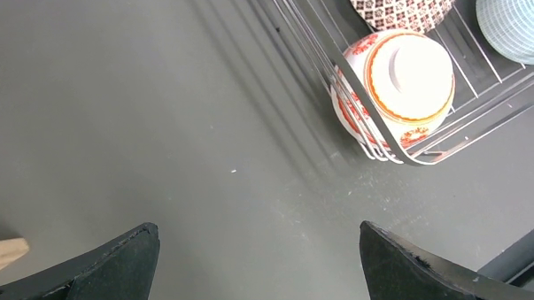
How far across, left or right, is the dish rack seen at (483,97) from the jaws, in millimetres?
243 to the right

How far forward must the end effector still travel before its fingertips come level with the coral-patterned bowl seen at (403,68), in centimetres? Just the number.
17.0

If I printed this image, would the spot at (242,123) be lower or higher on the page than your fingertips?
higher

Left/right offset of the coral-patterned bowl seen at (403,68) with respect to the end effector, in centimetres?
11.7 to the right

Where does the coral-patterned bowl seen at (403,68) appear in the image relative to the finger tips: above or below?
above

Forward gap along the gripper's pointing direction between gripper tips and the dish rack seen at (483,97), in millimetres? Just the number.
231

